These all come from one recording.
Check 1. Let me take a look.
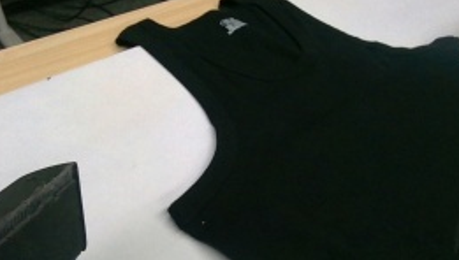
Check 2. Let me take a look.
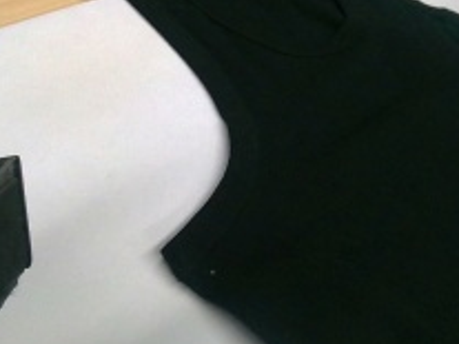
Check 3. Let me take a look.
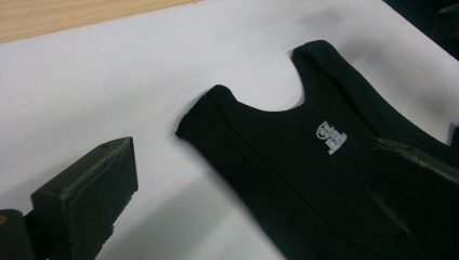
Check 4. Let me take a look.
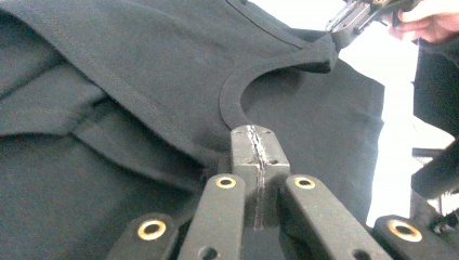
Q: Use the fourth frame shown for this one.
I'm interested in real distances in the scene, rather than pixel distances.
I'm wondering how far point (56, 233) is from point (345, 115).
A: Around 264 millimetres, point to point.
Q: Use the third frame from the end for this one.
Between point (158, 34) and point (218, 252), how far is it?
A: Straight line: 159 millimetres.
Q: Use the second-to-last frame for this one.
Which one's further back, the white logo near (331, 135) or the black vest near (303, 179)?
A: Probably the white logo.
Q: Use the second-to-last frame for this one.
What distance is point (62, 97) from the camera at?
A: Point (62, 97) sits about 140 millimetres away.
